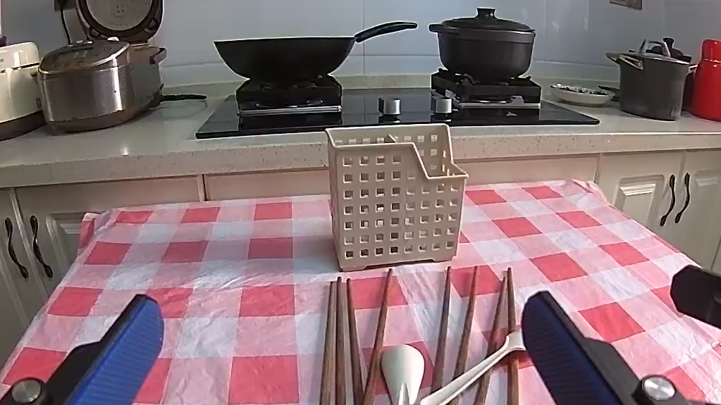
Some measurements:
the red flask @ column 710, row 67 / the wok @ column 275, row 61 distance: 120.9 cm
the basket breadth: 14.7 cm
